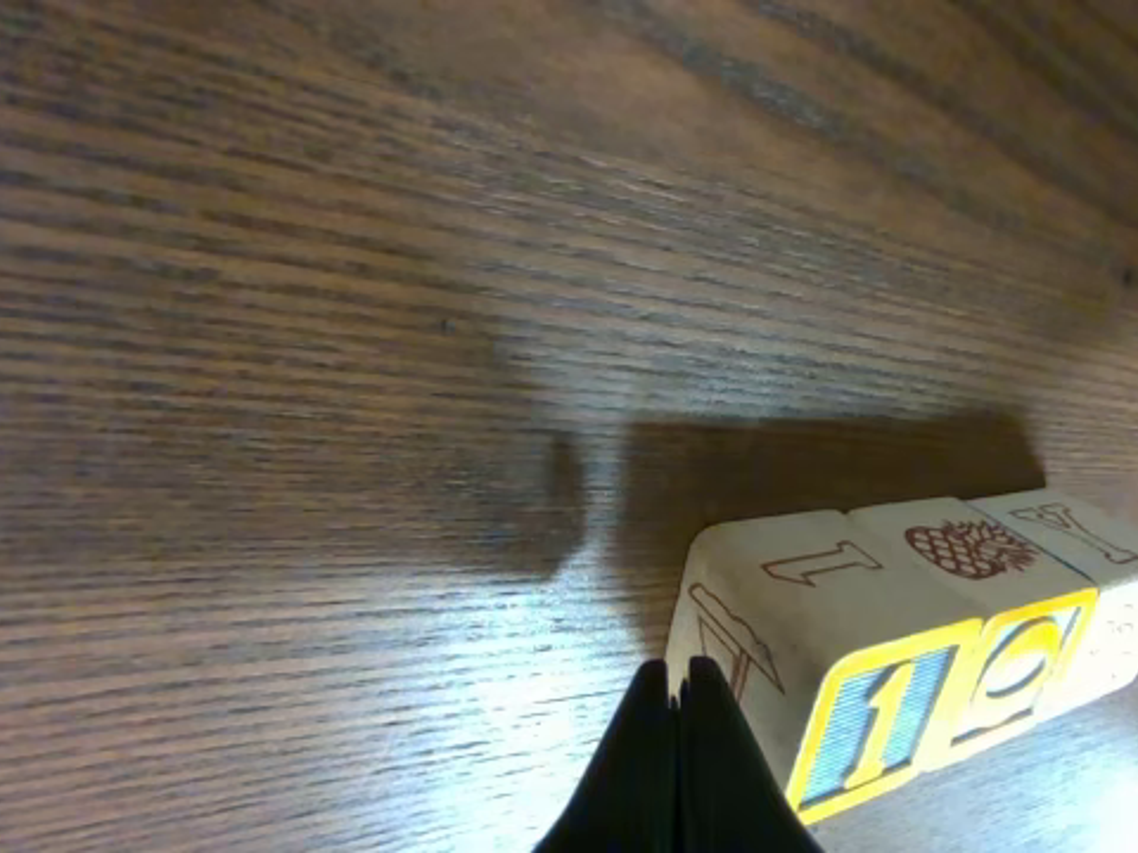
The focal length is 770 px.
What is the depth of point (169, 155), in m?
0.064
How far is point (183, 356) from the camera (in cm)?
7.0
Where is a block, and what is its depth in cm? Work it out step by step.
Position in the image: (1134, 567)
Edge pixels: (1064, 494), (1129, 680)
Span in the image = sqrt((1129 - 1064)**2 + (680 - 494)**2) = 197 px
Real span ~ 3.6 cm
Depth = focal length * real span / span in the image = 770 * 3.6 / 197 = 14.1 cm
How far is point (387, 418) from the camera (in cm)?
8.2
